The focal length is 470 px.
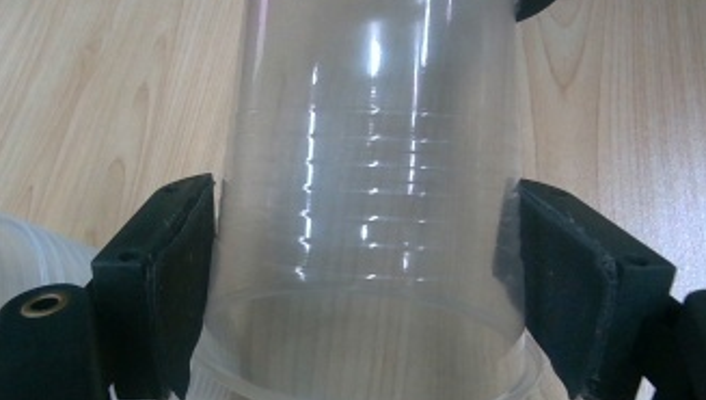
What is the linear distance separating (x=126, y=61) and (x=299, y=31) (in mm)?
249

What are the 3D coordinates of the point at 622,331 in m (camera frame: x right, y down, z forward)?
(0.036, 0.018, 0.066)

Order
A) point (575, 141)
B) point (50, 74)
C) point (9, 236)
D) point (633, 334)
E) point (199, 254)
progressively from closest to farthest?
point (633, 334) < point (199, 254) < point (9, 236) < point (575, 141) < point (50, 74)

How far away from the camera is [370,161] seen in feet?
0.25

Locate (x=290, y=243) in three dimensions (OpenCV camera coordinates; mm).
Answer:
(-11, 7, 79)

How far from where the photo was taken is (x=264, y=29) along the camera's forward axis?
3.33 inches

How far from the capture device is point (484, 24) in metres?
0.08

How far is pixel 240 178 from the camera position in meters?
0.09

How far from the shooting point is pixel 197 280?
0.283ft

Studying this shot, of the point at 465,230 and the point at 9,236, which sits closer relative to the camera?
the point at 465,230

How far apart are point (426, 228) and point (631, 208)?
0.12 metres

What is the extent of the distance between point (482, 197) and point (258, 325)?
4.4 centimetres

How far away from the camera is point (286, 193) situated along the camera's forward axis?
0.08 metres

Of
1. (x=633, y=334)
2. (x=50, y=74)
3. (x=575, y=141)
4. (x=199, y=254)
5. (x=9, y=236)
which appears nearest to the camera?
(x=633, y=334)

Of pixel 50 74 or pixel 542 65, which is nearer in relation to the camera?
pixel 542 65

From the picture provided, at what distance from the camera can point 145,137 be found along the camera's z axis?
252 mm

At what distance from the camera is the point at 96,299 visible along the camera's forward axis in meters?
0.07

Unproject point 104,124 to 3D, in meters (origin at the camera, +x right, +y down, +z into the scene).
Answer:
(-0.148, -0.045, 0.267)

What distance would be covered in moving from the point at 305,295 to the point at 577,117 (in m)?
0.15

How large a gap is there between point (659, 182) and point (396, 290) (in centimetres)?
13.4

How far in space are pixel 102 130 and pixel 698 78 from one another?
0.29m

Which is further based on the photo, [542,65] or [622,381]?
[542,65]

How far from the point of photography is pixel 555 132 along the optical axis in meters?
0.18
